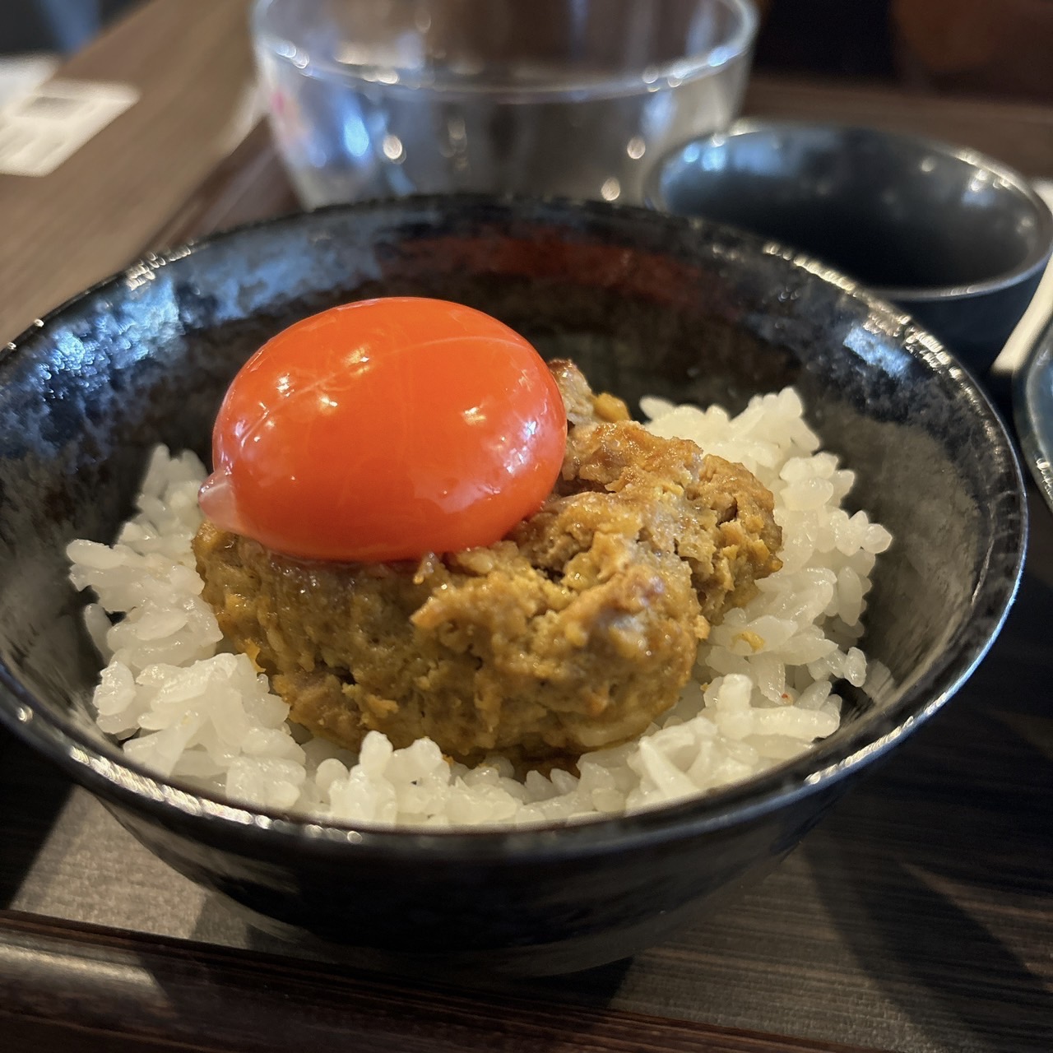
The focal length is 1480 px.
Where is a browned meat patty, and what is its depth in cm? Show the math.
Location: (514, 602)
Edge pixels: (266, 670), (779, 531)
Size in the image = √((779 − 266)² + (670 − 531)²) = 531 px
Physical size ≈ 5.9 cm
Depth = focal length × physical size ÷ size in the image = 1480 × 5.9 ÷ 531 = 16.4 cm
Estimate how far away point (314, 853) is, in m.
0.134
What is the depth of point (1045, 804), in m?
0.184
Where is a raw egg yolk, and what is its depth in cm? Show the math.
Location: (384, 433)
Edge pixels: (214, 465), (561, 405)
Size in the image = √((561 − 214)² + (465 − 405)²) = 352 px
Physical size ≈ 3.9 cm
Depth = focal length × physical size ÷ size in the image = 1480 × 3.9 ÷ 352 = 16.4 cm
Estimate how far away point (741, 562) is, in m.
0.174
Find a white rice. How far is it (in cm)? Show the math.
Location: (416, 786)
Edge pixels: (100, 704), (858, 623)
Size in the image = √((858 − 100)² + (704 − 623)²) = 762 px
Physical size ≈ 8.8 cm
Depth = focal length × physical size ÷ size in the image = 1480 × 8.8 ÷ 762 = 17.1 cm
